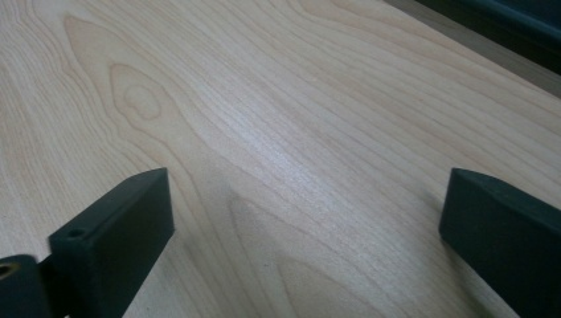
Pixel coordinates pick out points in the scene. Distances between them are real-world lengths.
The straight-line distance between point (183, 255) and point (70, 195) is 7 cm.
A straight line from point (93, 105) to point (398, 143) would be 17 cm long.
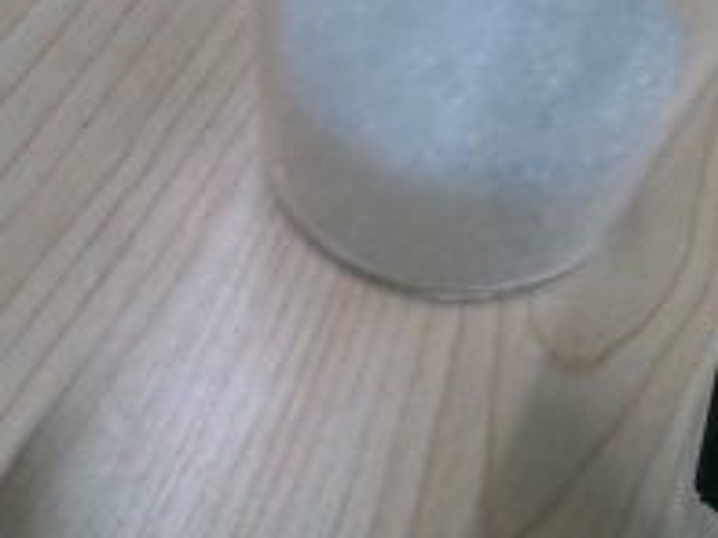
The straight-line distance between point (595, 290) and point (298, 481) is 5 cm.
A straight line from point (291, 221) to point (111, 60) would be 4 cm long.
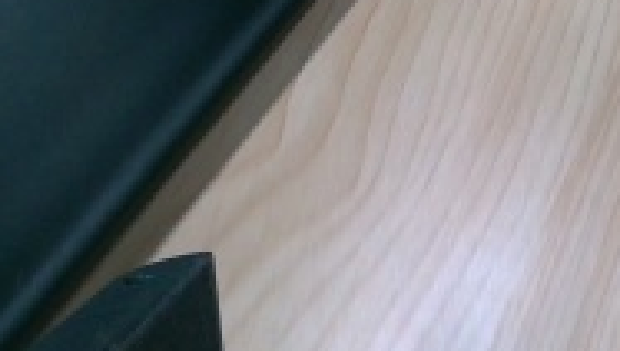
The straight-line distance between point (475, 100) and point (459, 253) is 5 cm.
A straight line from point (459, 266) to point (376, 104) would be 6 cm long.
